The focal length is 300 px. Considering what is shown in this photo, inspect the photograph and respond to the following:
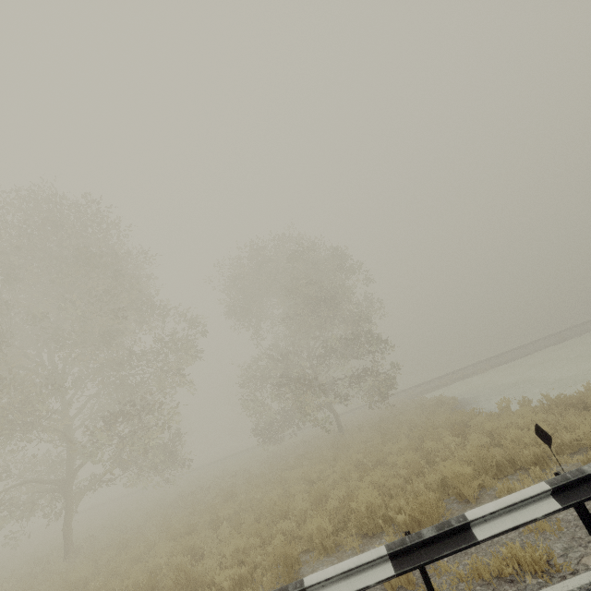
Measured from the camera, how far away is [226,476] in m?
20.5

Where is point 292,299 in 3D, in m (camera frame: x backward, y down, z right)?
(-19.58, 0.28, -0.21)

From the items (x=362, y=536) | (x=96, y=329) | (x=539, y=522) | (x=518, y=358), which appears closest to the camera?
(x=539, y=522)

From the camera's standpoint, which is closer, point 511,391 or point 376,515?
point 376,515

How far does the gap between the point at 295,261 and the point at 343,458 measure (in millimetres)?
12720

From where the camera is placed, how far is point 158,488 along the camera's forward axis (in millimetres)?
32188

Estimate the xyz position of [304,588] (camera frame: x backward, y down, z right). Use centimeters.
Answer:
(-332, 329, 10)

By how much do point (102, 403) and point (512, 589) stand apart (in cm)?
2108

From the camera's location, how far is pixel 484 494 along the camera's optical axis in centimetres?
586

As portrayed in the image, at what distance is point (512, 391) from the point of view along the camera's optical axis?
16.5 metres

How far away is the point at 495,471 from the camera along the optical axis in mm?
6262

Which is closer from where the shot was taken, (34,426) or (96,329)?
(34,426)

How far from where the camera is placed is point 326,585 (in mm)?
3369

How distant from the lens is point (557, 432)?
7.41 metres

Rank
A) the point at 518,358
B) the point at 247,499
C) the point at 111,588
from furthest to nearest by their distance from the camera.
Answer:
1. the point at 518,358
2. the point at 247,499
3. the point at 111,588

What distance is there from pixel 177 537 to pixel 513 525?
10751 mm

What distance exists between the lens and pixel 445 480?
22.5 feet

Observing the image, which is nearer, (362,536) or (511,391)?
(362,536)

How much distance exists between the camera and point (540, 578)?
3.38 metres

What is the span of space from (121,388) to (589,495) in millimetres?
18527

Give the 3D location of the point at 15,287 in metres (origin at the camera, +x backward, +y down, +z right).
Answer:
(-13.12, -0.35, -12.45)
